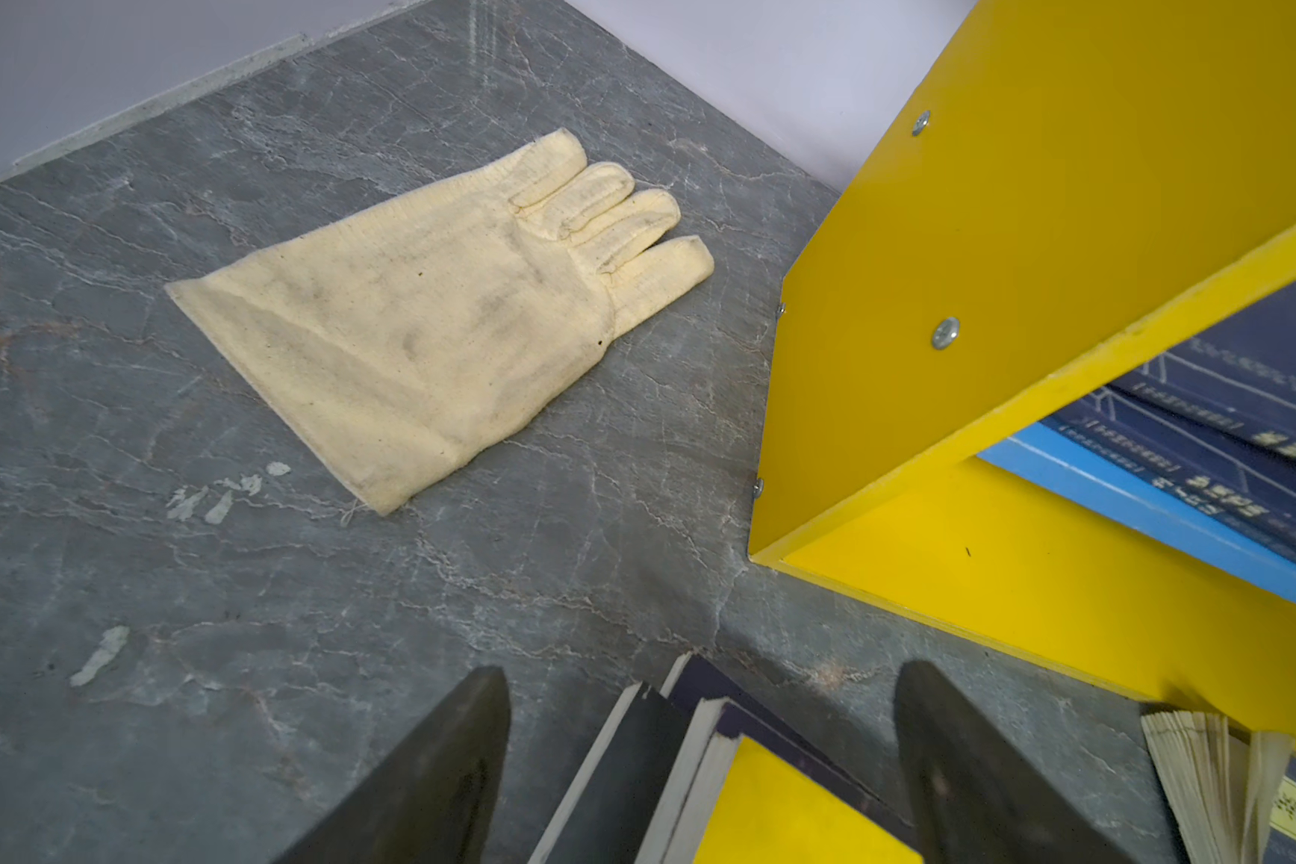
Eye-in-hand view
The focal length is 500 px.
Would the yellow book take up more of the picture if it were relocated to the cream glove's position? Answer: No.
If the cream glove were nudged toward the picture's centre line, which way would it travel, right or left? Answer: Right.
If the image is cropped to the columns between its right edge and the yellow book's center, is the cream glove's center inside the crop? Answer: No.
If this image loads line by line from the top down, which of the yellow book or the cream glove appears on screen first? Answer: The cream glove.
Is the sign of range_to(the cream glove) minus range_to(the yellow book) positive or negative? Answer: Positive.
